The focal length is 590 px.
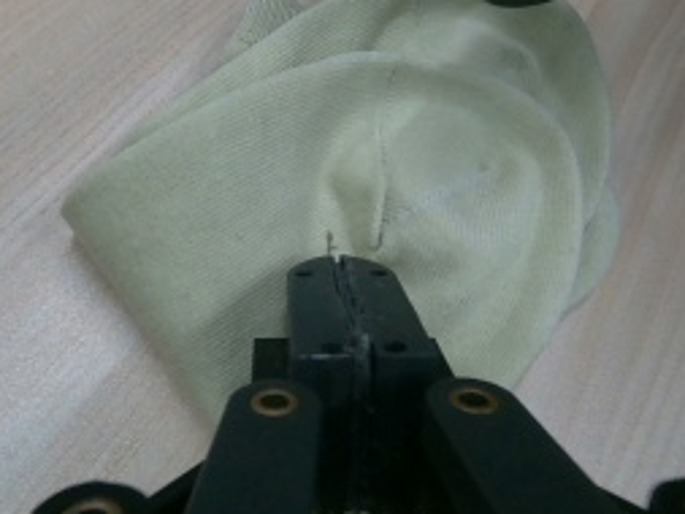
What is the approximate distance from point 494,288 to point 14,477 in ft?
0.309

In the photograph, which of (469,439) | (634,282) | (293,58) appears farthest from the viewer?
(634,282)

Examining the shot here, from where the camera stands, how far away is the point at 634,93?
0.584ft

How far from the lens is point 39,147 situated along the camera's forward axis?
0.389 feet

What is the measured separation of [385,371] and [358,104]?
6.1 centimetres

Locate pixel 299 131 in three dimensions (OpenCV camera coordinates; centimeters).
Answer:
(-0.8, -2.3, 10.8)

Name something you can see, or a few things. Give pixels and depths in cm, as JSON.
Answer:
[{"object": "cloth", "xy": [421, 171], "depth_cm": 11.9}]

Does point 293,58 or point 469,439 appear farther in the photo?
point 293,58

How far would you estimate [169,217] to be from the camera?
0.095 m

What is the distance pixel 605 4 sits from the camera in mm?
191

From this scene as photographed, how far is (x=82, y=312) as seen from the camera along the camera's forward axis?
10.8 cm

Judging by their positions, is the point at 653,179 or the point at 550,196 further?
the point at 653,179

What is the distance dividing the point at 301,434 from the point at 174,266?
0.044 meters

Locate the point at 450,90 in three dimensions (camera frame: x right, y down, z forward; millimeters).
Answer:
(23, -35, 128)

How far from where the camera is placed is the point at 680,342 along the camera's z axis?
0.480 feet

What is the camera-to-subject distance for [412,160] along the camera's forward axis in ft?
0.390

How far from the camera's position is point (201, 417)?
101 mm

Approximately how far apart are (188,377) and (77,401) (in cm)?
2.2
